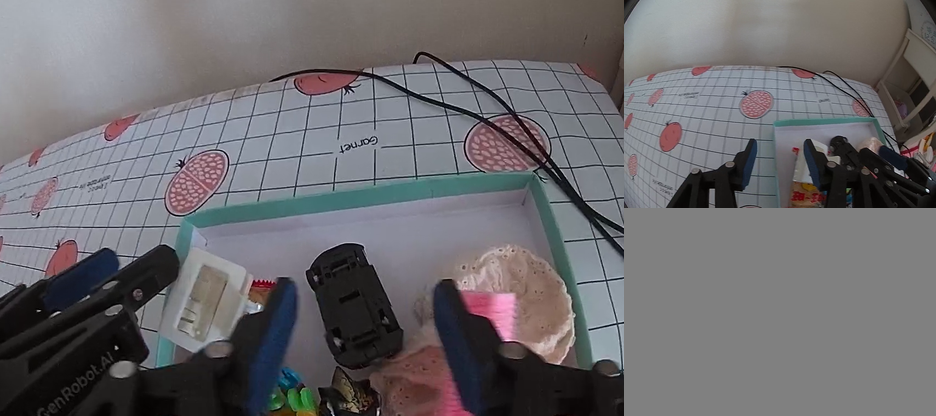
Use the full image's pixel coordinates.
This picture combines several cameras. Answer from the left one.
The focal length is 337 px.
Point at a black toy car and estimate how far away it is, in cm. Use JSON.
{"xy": [356, 312], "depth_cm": 15.7}
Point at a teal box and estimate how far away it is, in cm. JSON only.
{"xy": [356, 194], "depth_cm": 20.0}
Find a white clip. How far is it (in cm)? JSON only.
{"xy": [205, 299], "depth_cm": 14.9}
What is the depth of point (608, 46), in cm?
30.5
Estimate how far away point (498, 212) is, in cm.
20.1
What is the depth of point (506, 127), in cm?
24.3
